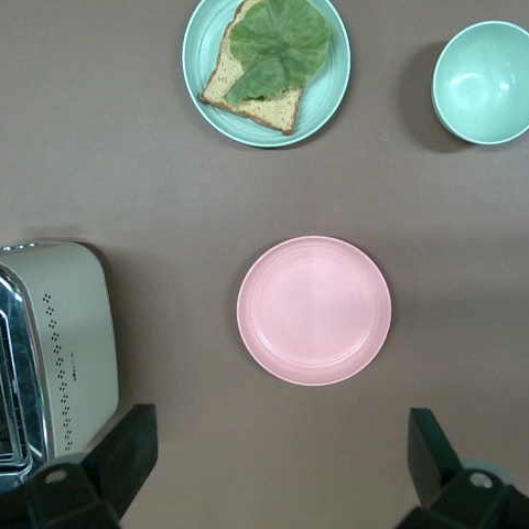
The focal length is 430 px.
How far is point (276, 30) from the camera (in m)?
0.497
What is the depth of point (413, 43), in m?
0.525
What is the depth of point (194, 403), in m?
0.588
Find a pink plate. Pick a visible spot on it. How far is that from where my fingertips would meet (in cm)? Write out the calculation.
Where the fingertips would meet: at (284, 430), depth ≈ 16.4 cm
Pink plate: at (314, 310), depth ≈ 56.9 cm
Ahead = object depth - fingertip depth = 56.9 - 16.4 = 40.5 cm
Right of the fingertips ≈ 1.5 cm
Down from the fingertips ≈ -0.8 cm
Distance = √(ahead² + right² + down²) = √(40.5² + 1.5² + (-0.8)²) = 40.5 cm
